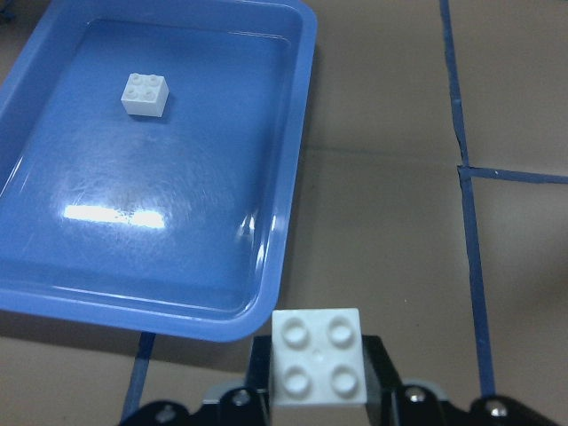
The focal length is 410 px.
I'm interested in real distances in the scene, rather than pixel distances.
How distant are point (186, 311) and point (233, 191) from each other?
0.107 m

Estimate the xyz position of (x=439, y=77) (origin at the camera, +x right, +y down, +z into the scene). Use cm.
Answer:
(14.8, -13.1, 40.4)

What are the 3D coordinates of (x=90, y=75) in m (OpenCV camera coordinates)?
(-0.194, -0.132, 0.401)

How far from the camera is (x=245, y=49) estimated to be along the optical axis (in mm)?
418

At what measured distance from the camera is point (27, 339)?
291mm

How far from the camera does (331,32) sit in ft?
1.417

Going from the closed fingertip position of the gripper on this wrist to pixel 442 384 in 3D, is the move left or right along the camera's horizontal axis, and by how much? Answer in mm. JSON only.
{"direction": "right", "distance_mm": 94}

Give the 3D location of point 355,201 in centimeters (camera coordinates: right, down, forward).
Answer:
(5.5, -0.8, 34.2)

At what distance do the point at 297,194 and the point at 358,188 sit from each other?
0.171ft

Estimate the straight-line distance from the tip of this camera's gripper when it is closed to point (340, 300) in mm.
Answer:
148

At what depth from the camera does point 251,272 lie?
30.8cm

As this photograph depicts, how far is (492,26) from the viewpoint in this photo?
0.438 meters

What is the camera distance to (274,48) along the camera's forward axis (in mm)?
419

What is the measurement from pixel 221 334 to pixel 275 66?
0.875 ft

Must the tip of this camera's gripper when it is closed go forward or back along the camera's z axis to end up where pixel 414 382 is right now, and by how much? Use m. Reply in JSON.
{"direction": "forward", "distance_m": 0.120}

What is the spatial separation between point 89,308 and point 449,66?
1.269 feet

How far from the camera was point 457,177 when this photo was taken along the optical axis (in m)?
0.353

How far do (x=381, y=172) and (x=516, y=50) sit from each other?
0.706ft

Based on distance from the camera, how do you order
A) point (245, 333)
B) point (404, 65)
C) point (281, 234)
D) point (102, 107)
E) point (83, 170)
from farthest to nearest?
point (404, 65) → point (102, 107) → point (83, 170) → point (281, 234) → point (245, 333)

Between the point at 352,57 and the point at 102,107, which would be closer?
the point at 102,107

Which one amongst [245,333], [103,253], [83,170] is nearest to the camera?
[245,333]

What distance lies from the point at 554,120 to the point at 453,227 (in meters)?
0.159

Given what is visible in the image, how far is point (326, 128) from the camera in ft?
1.233

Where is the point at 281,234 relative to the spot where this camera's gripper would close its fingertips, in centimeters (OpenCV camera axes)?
(-1.6, -4.2, 13.6)

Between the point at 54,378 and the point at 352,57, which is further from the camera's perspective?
the point at 352,57

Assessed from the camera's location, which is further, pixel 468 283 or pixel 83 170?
pixel 83 170

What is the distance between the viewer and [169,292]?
30.5 centimetres
